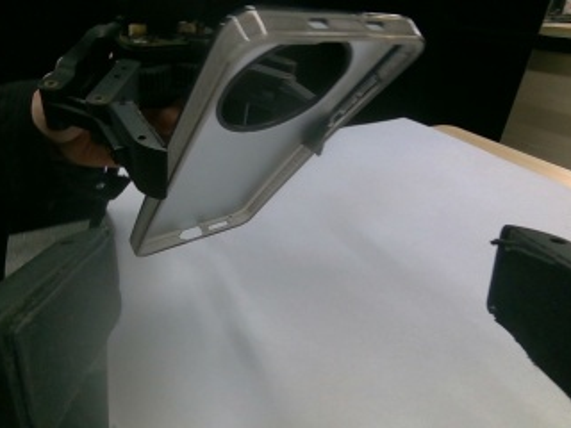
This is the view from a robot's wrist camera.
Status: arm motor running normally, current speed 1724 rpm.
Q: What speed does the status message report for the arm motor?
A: The arm motor's reported speed is 1724 rpm.
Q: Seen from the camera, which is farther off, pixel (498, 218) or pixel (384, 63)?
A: pixel (498, 218)
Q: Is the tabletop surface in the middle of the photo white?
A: Yes, it is
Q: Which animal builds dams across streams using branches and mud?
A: The beaver builds dams from branches and mud.
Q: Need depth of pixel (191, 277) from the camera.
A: 31.3 cm, roughly.
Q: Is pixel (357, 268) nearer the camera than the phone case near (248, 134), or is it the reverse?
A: The phone case near (248, 134) is nearer.
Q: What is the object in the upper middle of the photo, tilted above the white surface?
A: A phone case
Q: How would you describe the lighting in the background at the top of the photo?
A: The background at the top is mostly very dark and dimly lit.
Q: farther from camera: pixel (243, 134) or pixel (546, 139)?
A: Pixel (546, 139) is deeper.
